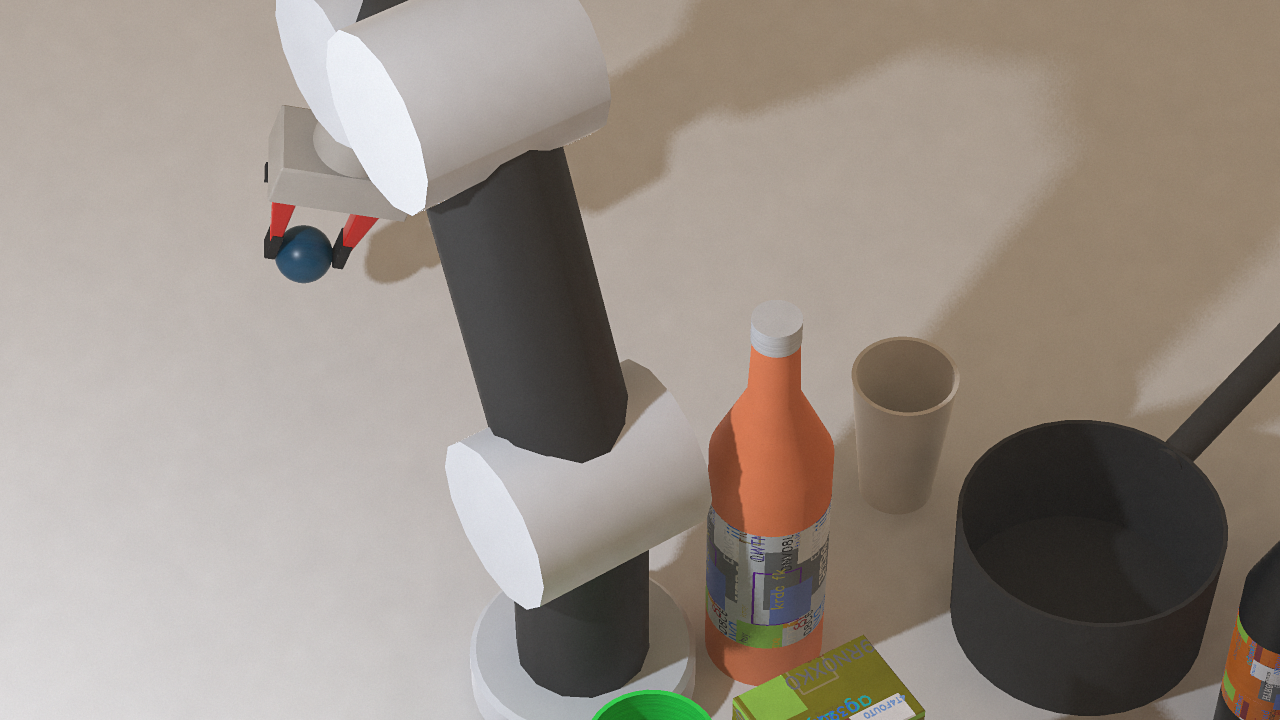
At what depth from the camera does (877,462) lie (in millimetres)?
1962

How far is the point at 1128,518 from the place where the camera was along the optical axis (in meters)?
1.979

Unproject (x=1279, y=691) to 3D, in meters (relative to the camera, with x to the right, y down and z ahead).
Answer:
(0.387, 0.201, 1.801)

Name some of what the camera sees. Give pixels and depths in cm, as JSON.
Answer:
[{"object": "pot", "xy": [1095, 554], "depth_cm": 197.1}, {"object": "cup", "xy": [901, 420], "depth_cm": 191.7}]

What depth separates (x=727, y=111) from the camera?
2275 millimetres

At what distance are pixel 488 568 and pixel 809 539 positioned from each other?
0.196 metres

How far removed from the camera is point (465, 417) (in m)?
2.062

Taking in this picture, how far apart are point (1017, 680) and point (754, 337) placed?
12.81 inches

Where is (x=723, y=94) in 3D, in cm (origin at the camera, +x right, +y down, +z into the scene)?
(6.4, -20.4, 228.8)

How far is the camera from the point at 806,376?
208.7 cm

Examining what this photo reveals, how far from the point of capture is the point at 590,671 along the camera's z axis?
1835mm

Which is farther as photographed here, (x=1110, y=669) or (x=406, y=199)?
(x=1110, y=669)

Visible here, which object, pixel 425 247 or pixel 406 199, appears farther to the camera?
pixel 425 247

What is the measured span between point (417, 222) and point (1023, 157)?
458 millimetres

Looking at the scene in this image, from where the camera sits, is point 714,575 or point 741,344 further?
point 741,344

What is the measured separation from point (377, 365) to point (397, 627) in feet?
0.769

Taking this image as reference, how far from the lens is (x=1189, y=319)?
2123 mm

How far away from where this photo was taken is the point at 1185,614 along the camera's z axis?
72.27 inches
